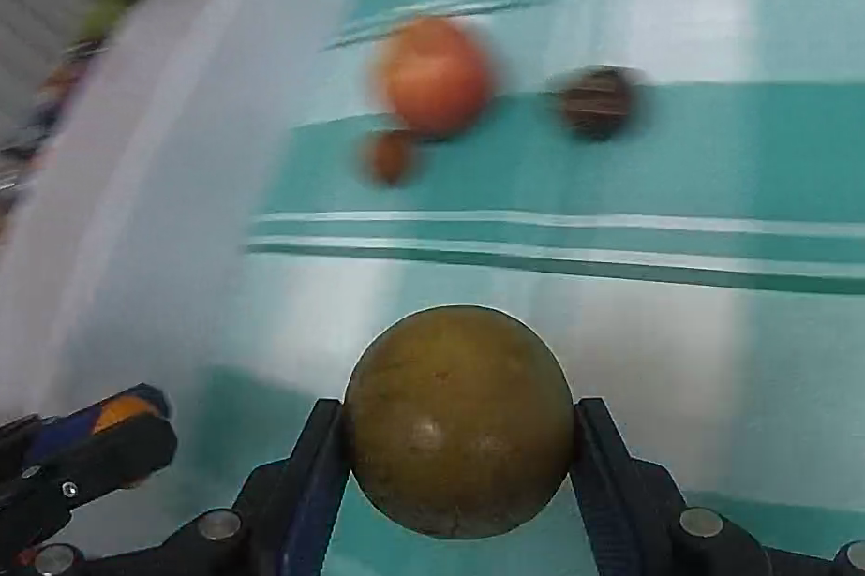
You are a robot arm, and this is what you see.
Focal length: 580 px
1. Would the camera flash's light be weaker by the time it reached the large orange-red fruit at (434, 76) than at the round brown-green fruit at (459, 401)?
Yes.
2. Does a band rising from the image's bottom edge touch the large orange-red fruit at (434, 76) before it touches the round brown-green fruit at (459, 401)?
No.
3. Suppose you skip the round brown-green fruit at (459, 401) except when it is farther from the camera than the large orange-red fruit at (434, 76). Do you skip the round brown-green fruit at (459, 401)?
Yes.
